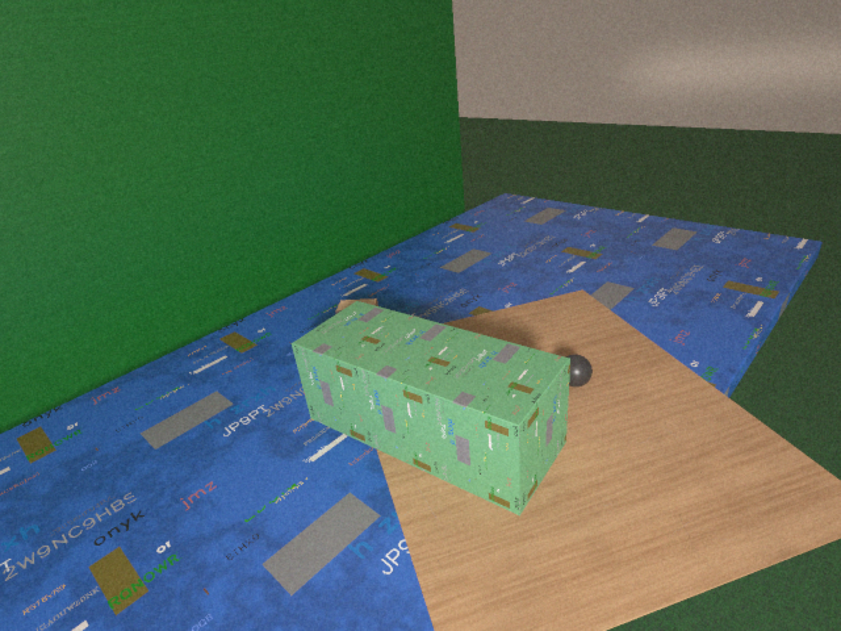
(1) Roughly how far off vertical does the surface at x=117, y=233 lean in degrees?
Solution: 0
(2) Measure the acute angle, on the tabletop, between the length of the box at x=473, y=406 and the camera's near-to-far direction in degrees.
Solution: 51
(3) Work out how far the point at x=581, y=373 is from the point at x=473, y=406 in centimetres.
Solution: 18.3
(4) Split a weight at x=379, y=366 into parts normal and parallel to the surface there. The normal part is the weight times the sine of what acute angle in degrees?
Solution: 89
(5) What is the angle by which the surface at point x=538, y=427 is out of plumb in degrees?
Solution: 0
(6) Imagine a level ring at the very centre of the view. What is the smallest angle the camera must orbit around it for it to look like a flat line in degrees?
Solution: 29
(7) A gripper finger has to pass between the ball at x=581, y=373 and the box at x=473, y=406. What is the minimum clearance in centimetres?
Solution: 6.9
